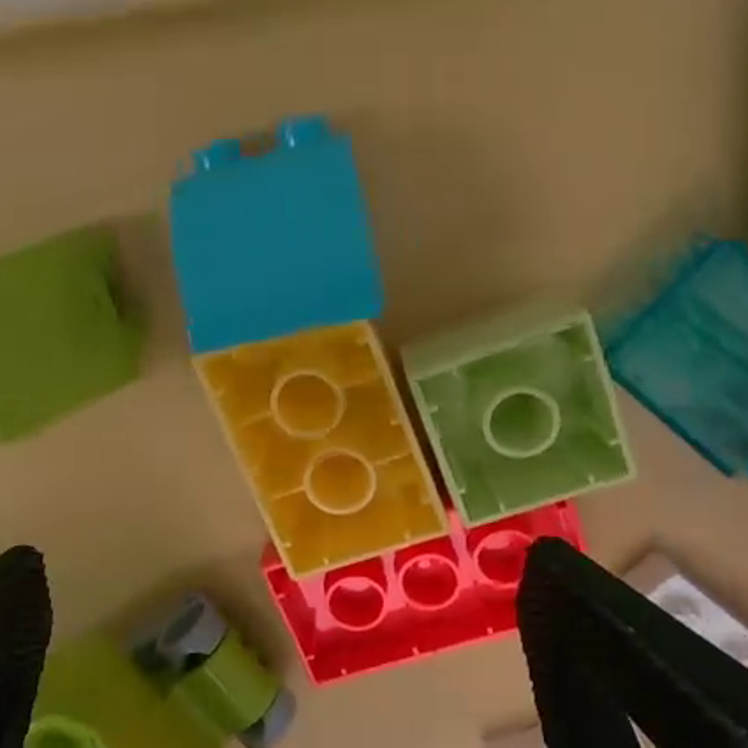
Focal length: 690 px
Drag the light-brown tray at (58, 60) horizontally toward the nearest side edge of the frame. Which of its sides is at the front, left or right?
left
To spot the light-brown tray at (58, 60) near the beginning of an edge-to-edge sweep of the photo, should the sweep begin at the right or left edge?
left
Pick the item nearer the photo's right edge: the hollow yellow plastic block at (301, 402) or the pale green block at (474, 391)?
the pale green block
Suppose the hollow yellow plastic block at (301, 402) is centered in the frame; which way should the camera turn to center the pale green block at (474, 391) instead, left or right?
right
